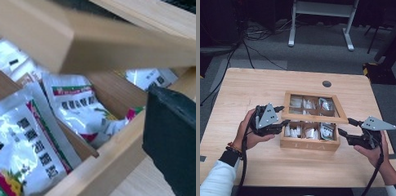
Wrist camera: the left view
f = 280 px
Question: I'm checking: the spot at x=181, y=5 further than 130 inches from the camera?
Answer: nope

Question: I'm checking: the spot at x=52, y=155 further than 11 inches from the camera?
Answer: nope

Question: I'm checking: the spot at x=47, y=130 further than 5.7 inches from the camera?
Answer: yep

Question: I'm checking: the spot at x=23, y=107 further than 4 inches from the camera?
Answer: yep

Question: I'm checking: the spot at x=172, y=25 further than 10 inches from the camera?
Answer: yep

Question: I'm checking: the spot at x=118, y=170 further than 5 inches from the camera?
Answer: yep

